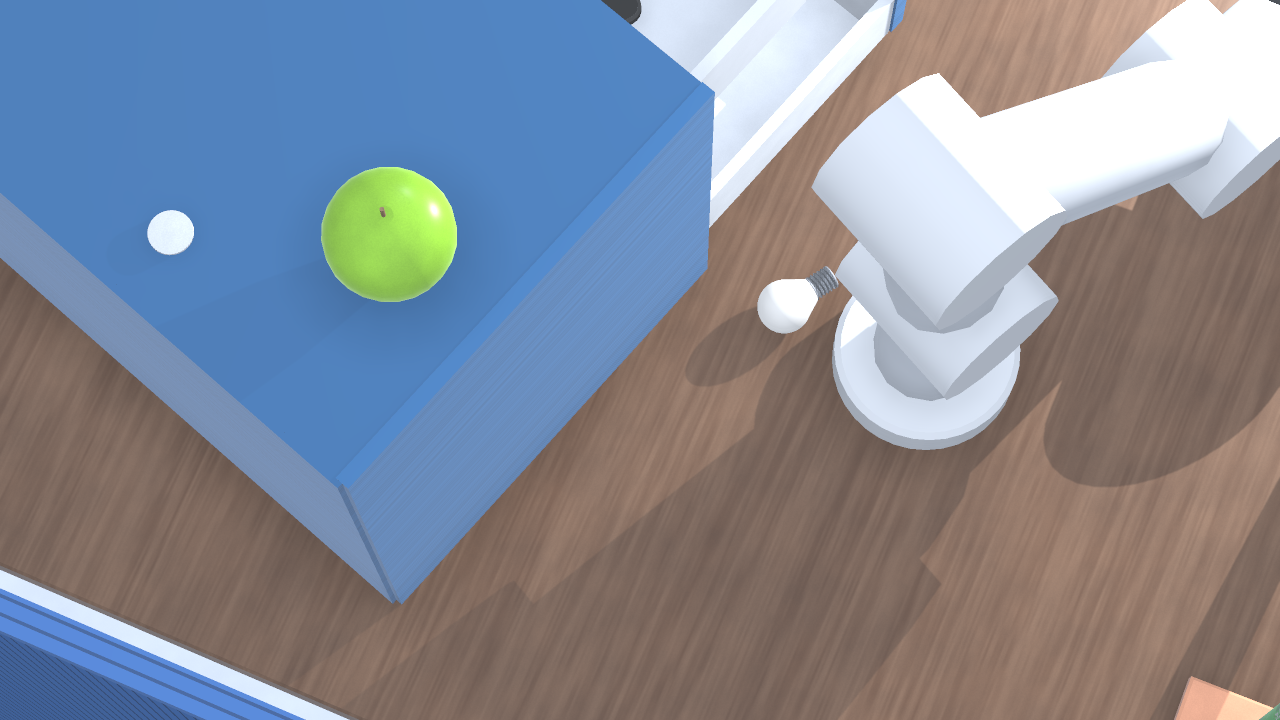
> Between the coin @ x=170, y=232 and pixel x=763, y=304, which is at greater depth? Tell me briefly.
Pixel x=763, y=304.
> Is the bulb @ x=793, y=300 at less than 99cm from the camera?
No.
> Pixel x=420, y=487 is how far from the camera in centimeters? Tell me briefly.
Estimated at 174cm.
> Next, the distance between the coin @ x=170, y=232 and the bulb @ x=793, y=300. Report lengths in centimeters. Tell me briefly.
That's roughly 47cm.
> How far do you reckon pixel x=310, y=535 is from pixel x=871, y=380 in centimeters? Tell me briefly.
Straight line: 38cm.
